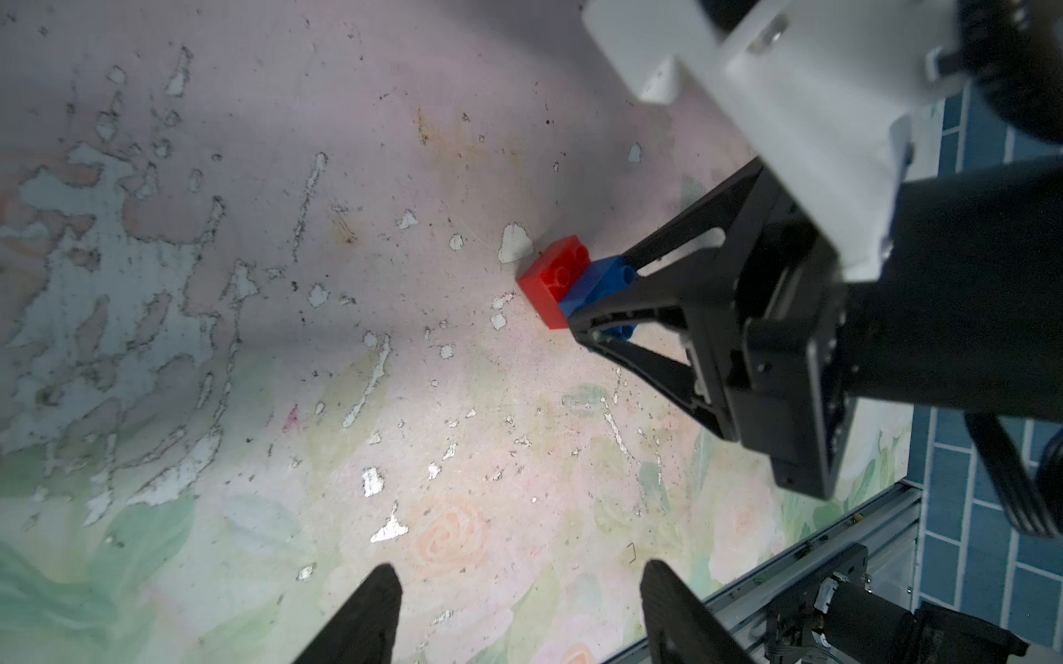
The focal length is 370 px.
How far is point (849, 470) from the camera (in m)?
0.421
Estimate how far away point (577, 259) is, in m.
0.181
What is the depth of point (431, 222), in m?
0.166
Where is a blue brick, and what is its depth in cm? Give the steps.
Pixel: (950, 462)
Edges: (941, 535), (952, 450)
Size in pixels = sqrt((952 - 941)^2 + (535 - 450)^2) = 86 px
Real size: about 11.8 cm
Depth = focal length * real size / size in pixels = 370 * 11.8 / 86 = 50.8 cm
